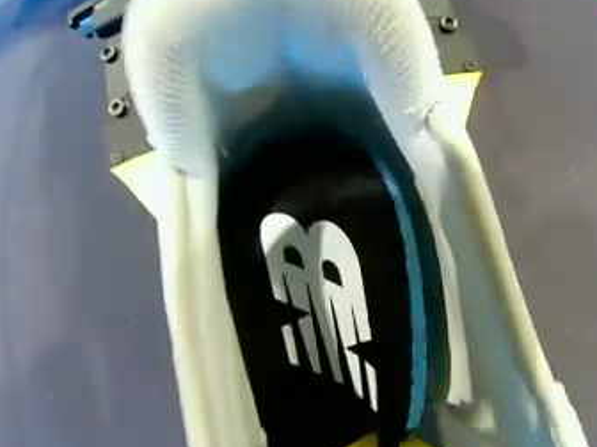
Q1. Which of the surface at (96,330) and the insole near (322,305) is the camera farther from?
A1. The surface at (96,330).

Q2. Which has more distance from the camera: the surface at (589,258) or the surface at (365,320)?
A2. The surface at (589,258).

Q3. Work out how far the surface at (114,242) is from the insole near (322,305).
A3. Around 11.9 centimetres.

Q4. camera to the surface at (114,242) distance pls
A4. Around 17.2 centimetres.

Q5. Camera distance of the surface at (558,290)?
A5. Around 13.4 centimetres.

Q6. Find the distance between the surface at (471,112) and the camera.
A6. Around 15.6 centimetres.

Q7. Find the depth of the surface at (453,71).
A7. Around 9.5 centimetres.

